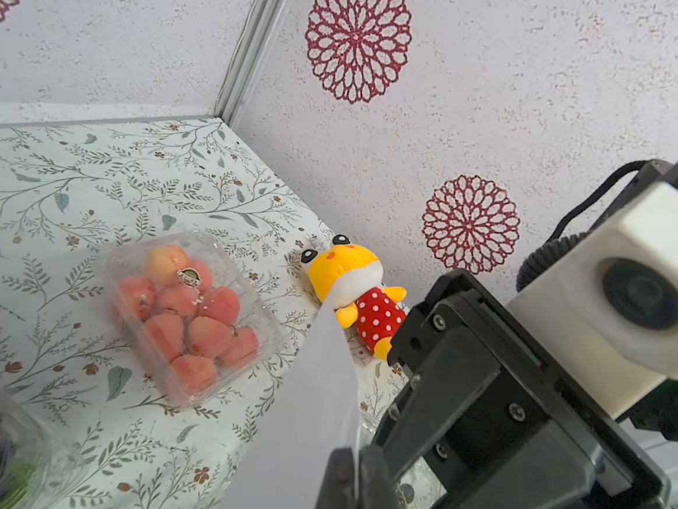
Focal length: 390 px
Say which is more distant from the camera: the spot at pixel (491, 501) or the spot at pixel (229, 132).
the spot at pixel (229, 132)

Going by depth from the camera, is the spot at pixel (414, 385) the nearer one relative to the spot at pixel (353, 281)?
yes

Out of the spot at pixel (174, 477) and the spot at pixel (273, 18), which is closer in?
the spot at pixel (174, 477)

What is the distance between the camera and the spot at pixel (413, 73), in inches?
25.4 in

